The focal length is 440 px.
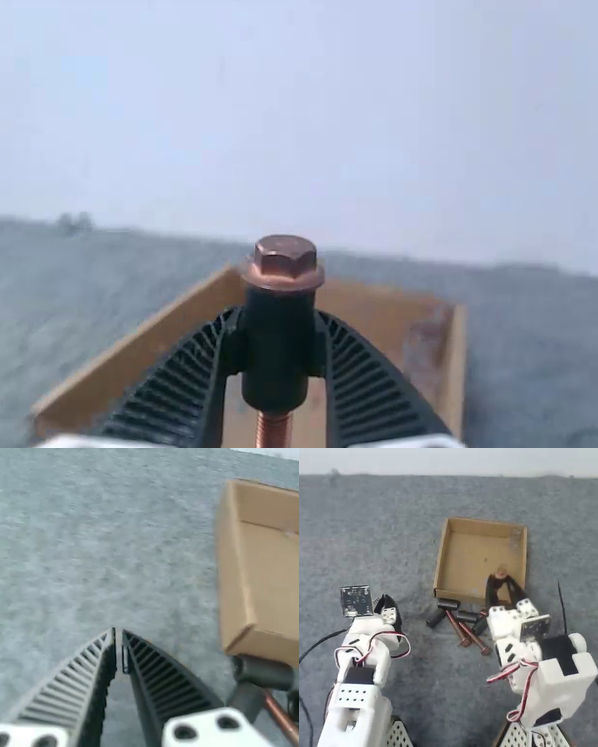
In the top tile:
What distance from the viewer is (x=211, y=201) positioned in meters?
0.454

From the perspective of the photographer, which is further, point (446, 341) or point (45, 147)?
point (45, 147)

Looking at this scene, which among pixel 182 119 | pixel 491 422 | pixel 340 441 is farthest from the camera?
pixel 182 119

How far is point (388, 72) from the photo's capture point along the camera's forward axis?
1.249 feet

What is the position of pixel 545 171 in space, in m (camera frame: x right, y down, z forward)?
(0.212, -0.045, 0.376)

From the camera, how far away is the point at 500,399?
242 millimetres

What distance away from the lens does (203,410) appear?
8.4 centimetres

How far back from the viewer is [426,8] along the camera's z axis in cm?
36.0

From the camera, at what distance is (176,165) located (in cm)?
45.1

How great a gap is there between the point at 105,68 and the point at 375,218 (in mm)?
304

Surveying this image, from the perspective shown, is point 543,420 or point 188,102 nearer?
point 543,420

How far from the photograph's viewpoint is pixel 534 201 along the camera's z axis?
386 millimetres

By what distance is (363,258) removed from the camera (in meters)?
0.418

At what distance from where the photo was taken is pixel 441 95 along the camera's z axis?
376mm

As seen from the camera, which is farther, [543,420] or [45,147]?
[45,147]

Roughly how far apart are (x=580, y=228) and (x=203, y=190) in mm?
355

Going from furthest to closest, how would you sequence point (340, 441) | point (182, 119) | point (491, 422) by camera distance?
point (182, 119), point (491, 422), point (340, 441)

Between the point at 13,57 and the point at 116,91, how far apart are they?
0.118m

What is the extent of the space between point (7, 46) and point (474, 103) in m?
0.462

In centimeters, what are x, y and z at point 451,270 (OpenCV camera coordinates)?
(13.7, 4.2, 39.3)

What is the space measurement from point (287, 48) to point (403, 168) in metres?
0.150

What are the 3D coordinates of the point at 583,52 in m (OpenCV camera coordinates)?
(0.223, -0.135, 0.342)

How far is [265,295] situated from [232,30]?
1.171 ft
